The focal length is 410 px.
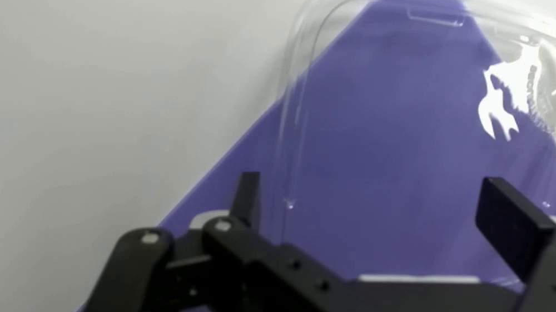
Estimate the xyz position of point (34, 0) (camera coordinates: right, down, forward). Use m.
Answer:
(-0.080, -0.051, 0.136)

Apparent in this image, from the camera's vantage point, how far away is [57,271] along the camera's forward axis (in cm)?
18.6

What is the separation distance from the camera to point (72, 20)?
14.2 cm

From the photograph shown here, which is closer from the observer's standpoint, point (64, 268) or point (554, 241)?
point (554, 241)

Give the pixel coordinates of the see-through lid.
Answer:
(393, 106)

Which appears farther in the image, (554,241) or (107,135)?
(107,135)

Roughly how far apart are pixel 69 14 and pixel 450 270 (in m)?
0.25

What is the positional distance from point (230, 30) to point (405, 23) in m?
0.08

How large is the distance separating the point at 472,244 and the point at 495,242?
119 millimetres

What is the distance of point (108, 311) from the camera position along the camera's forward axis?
8.5 centimetres

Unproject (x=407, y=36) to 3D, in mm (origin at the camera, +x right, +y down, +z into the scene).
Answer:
(57, -53, 177)

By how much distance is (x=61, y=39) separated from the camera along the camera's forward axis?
0.14 m

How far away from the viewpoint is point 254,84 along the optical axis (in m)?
0.17

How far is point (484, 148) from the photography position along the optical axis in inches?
8.66

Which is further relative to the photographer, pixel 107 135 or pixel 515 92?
pixel 515 92

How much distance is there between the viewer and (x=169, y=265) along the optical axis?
107 millimetres

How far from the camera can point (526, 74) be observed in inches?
8.05

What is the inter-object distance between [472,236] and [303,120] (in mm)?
146
